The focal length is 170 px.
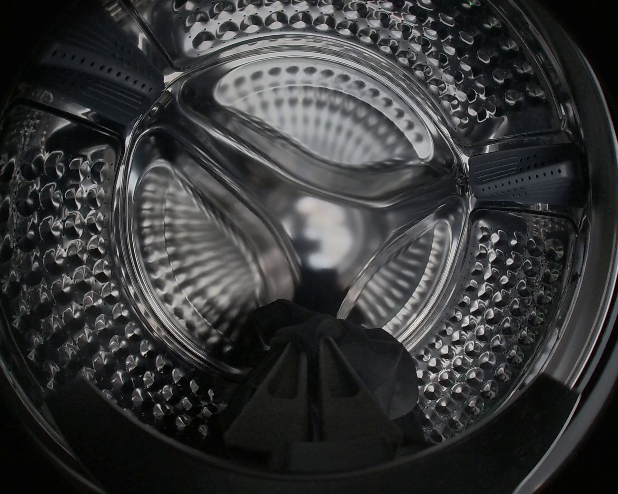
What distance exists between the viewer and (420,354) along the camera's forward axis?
0.664 ft

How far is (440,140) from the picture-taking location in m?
0.170

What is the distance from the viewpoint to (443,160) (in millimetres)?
178

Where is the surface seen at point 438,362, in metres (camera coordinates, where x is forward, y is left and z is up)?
(0.172, -0.189, -0.168)

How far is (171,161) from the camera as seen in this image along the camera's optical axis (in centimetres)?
13.7

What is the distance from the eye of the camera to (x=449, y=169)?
0.181m

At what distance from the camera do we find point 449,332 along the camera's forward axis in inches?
7.40

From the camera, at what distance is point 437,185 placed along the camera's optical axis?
0.601 feet

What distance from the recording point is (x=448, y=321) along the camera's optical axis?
198mm

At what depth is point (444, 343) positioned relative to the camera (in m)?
0.183
